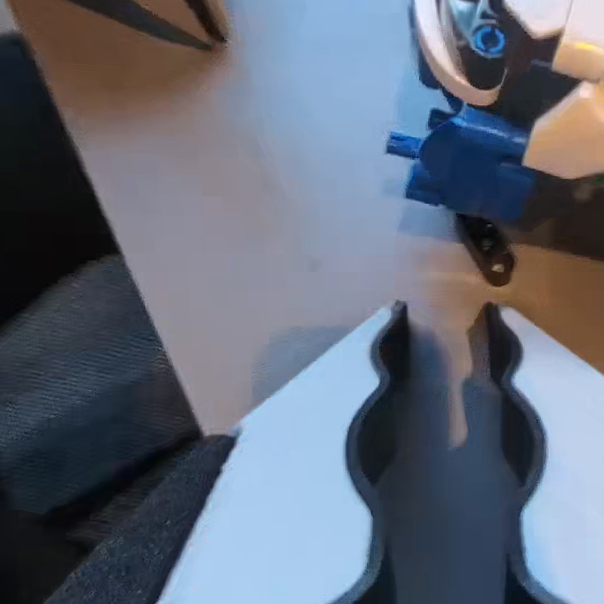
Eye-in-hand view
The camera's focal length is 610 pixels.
Relative to the camera, the blue corner block at (468, 167) sits at a depth of 117mm.
The estimated depth of the surface at (590, 421) from the camera is 88mm.
Between the surface at (222, 81) and the small black beam at (487, 249), the one more in the foreground is the small black beam at (487, 249).
From where the picture was taken, the surface at (68, 490) is about 609mm away.
Relative to the camera, the surface at (245, 491) sits at a depth of 86mm.
